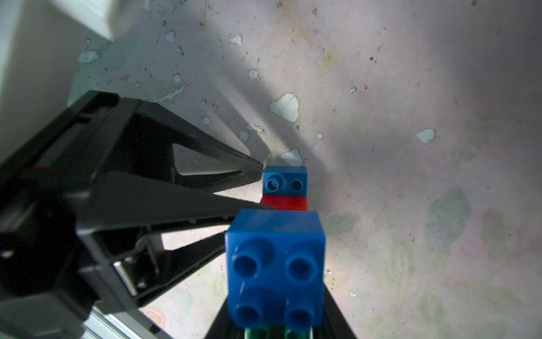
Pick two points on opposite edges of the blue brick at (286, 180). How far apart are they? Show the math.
True size ≈ 2.9 cm
Edge pixels: (263, 180), (307, 181)
Size in pixels = √((307 − 263)² + (181 − 180)²) = 44 px
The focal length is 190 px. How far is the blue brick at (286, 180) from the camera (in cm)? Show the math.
Distance from the camera = focal length × true size ÷ size in pixels = 190 × 2.9 ÷ 44 = 12.5 cm
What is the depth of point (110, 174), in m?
0.073
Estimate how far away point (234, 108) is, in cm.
14.5
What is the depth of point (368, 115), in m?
0.137
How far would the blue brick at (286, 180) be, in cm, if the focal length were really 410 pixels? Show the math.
Distance from the camera = focal length × true size ÷ size in pixels = 410 × 2.9 ÷ 44 = 27.0 cm
